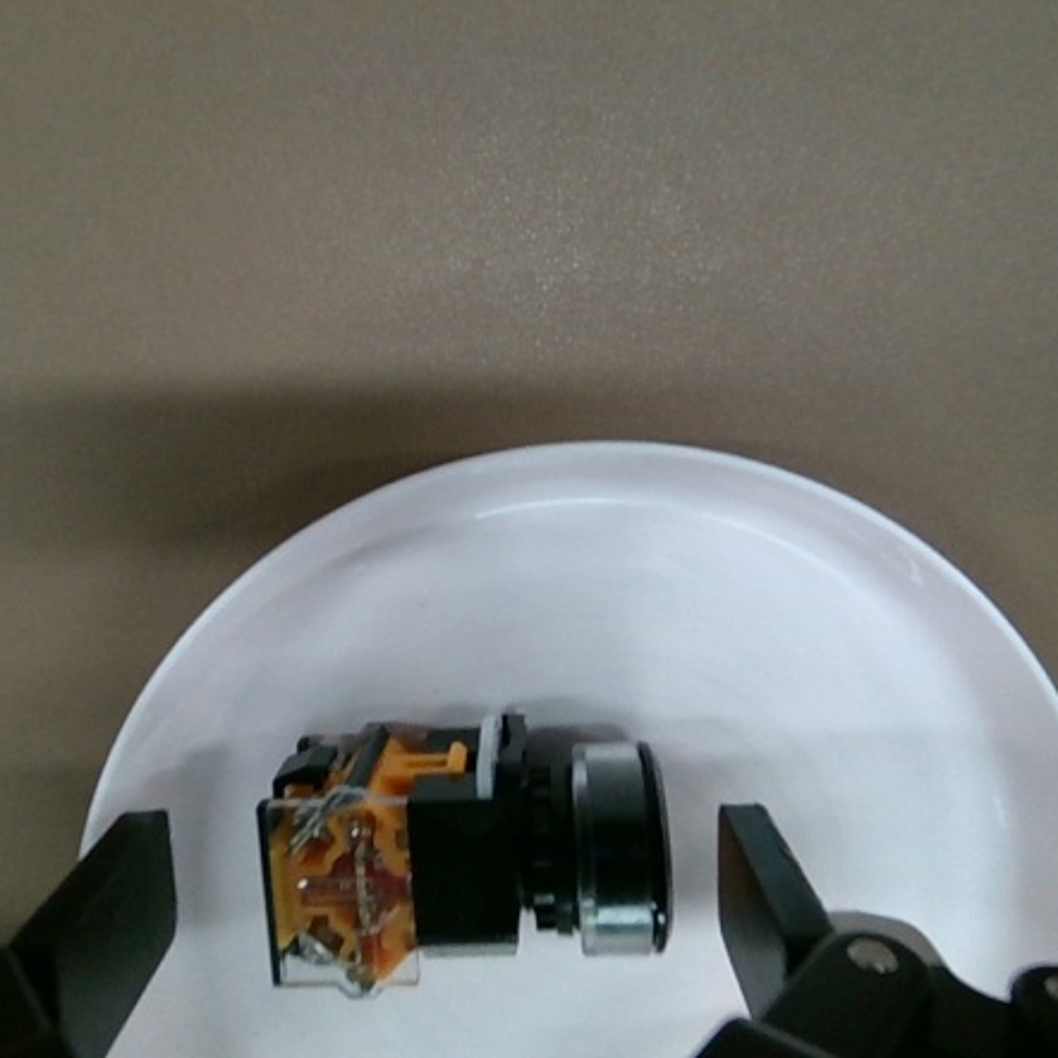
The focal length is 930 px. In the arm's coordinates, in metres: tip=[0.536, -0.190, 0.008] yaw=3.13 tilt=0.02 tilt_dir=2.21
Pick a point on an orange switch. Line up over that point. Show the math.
Orange switch: at (453, 860)
Going straight down, the gripper lands at: (444, 824)
Offset right in the image ≈ 0.002 m
Offset up in the image ≈ 0.000 m
Image right, in the arm's axes = (cos(yaw), sin(yaw)) = (cos(3.13), sin(3.13)) = (-1.000, 0.012)
Image up, in the arm's axes = (-sin(yaw), cos(yaw)) = (-0.012, -1.000)
Move = offset right × image right + offset up × image up = 0.002 × (-1.000, 0.012) + 0.000 × (-0.012, -1.000) = (-0.002, 0.000) m
New position = tip + move = (0.536, -0.190) + (-0.002, 0.000) = (0.534, -0.190) m
Distance to move = √((-0.002)² + 0.000²) = 0.002 m
Lined up before the move (within 0.02 m)? 0.002 < 0.02, so yes
